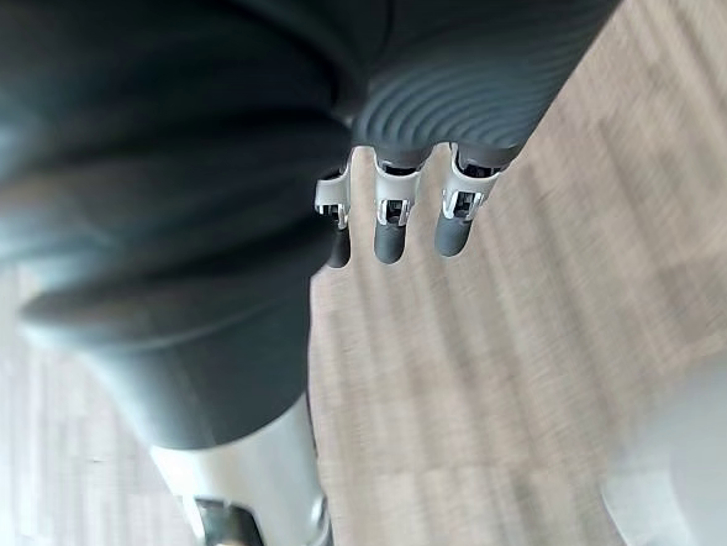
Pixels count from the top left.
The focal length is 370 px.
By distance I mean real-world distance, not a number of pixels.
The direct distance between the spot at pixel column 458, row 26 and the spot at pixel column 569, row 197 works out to 22.3 in.
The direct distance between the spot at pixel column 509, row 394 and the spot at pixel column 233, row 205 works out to 22.7 in.
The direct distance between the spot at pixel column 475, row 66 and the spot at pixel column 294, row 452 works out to 3.5 in.
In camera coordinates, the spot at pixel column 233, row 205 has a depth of 2.6 in.
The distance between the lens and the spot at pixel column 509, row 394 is 21.7 in.
